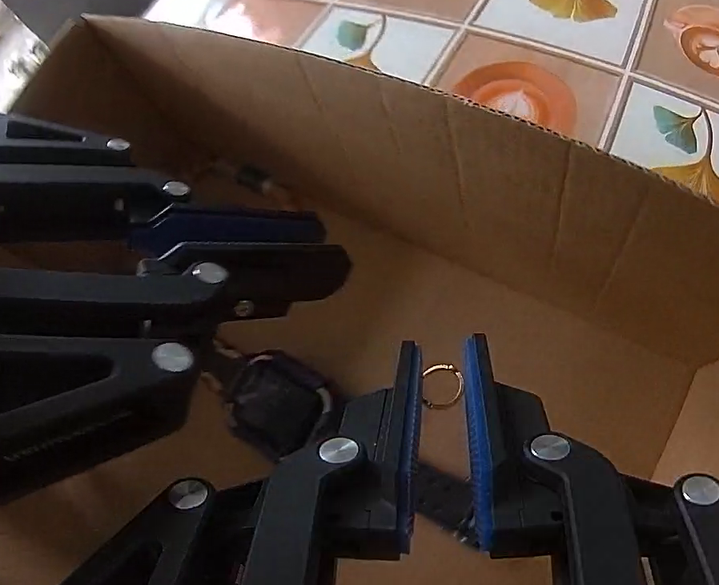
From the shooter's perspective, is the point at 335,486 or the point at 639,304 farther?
the point at 639,304

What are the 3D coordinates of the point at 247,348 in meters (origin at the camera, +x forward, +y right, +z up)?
(0.227, -0.053, -0.027)

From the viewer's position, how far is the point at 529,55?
0.765 ft

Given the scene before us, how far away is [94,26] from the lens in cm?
18.2

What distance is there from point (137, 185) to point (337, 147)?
0.071 metres

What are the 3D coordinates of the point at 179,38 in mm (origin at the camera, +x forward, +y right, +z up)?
(154, -69, 89)

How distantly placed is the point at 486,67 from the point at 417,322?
143 mm

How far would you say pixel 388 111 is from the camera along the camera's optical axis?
0.125 m

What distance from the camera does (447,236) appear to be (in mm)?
185

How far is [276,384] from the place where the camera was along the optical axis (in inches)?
7.94

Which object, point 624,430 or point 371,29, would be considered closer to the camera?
point 624,430

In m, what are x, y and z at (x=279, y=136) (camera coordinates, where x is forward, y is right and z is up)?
(0.186, -0.033, 0.060)

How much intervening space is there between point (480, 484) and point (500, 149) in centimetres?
7.7

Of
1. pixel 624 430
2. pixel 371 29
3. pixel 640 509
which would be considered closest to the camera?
pixel 640 509

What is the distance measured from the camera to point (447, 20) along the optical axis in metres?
0.257

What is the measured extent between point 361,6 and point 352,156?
18.0cm

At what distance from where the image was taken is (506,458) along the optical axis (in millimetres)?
78

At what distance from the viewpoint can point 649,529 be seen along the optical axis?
0.062 meters

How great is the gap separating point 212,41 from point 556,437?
152 millimetres

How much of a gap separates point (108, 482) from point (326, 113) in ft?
0.729

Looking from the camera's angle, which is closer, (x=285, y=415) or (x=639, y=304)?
(x=639, y=304)

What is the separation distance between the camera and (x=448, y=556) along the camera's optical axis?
17.7 cm

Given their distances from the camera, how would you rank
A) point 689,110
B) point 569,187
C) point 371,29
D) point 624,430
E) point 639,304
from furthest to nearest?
point 371,29
point 689,110
point 624,430
point 639,304
point 569,187
